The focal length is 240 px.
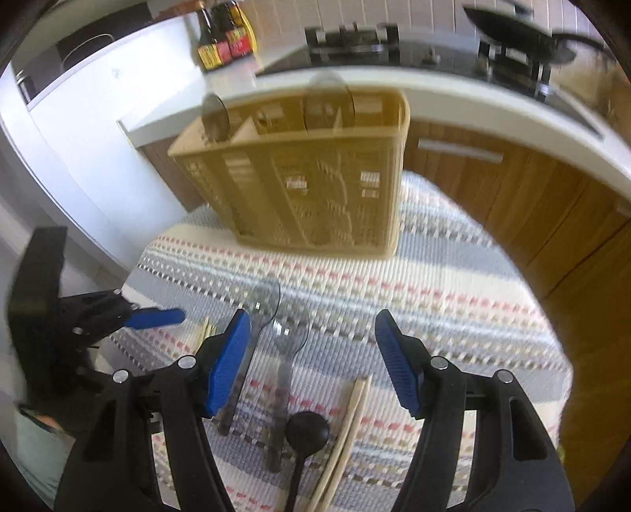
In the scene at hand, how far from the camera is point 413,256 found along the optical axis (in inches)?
9.04

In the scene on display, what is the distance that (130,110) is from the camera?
1.252ft

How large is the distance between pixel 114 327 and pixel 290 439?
0.583 feet

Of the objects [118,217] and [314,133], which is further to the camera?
[118,217]

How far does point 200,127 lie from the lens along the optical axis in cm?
18.9

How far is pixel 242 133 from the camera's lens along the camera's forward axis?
188 millimetres

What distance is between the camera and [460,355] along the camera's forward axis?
173 mm

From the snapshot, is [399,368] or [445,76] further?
[445,76]

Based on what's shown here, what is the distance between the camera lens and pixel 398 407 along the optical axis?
0.165m

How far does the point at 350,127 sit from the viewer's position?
181mm

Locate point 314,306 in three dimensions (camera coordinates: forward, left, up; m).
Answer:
(0.227, 0.000, -0.047)

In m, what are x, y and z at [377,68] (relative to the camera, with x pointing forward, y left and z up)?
(0.284, -0.098, 0.292)

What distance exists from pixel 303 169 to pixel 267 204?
2.21 inches

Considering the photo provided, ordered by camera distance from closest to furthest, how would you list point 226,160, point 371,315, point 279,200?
point 226,160, point 279,200, point 371,315

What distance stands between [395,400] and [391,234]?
144mm

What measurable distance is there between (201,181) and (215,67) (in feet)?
2.121

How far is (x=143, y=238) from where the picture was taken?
1.756 feet

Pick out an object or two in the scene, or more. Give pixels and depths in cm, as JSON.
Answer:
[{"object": "black spoon", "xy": [307, 431], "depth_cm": 16.1}, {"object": "tan utensil basket", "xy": [311, 173], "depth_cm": 15.3}]
